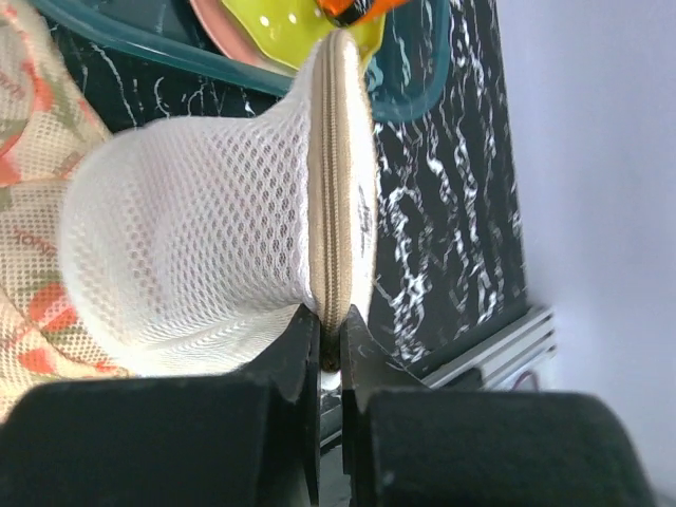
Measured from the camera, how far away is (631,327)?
0.61 metres

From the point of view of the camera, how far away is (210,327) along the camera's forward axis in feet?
0.55

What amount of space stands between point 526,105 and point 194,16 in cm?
49.9

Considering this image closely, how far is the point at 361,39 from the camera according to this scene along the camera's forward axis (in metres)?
0.42

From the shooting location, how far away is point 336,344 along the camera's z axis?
4.99 inches

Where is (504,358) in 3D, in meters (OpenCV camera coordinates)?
(0.252, 0.155, 0.627)

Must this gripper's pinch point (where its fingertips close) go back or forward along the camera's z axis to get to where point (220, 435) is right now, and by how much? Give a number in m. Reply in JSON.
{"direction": "back", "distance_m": 0.113}

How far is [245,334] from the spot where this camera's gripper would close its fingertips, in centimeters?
3.9

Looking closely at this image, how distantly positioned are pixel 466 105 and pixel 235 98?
331mm

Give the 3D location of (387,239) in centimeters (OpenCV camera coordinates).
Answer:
(5.5, -2.1, 47.8)

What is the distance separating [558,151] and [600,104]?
0.08m

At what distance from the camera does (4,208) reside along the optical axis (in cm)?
23.5

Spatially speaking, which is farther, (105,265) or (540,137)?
(540,137)

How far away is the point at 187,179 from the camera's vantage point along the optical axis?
15.8cm

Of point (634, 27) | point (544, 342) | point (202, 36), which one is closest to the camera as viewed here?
point (202, 36)

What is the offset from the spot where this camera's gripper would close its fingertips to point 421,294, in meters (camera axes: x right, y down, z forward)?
(0.105, 0.027, 0.368)

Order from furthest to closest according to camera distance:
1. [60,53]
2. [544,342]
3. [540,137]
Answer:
[544,342]
[540,137]
[60,53]

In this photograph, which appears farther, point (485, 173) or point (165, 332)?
point (485, 173)

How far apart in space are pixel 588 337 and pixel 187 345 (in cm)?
68.7

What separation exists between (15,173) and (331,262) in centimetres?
22.9

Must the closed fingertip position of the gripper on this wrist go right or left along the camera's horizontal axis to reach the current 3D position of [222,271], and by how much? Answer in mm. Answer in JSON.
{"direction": "left", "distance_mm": 41}

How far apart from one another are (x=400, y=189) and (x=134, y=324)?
360 millimetres

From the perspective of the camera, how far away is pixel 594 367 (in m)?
0.68

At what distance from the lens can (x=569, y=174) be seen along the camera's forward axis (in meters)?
0.61

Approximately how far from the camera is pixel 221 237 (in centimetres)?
14.8

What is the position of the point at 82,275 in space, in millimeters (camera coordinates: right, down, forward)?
(-126, 9, 200)
